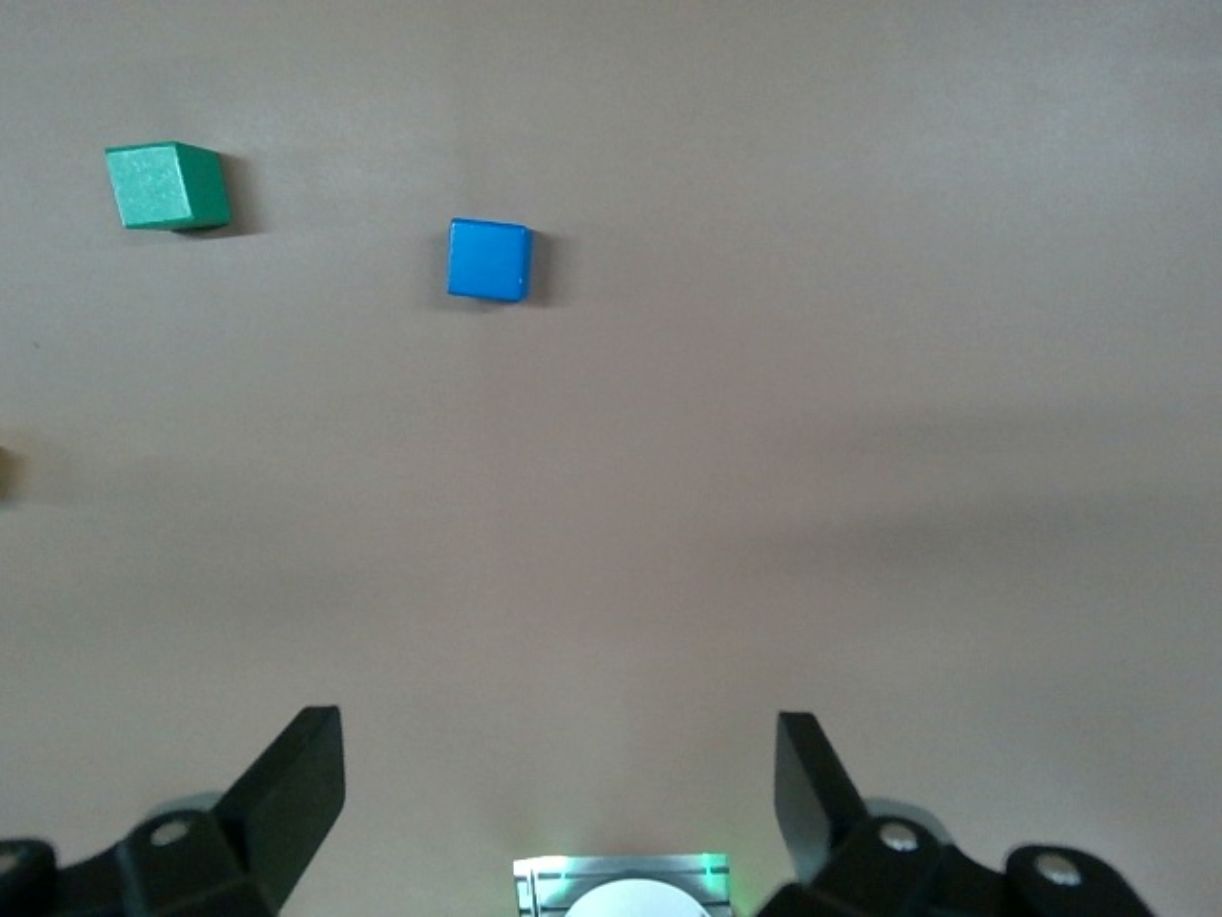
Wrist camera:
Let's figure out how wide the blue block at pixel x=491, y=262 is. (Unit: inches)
2.2 inches
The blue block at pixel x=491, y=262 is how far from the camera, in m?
0.488 metres
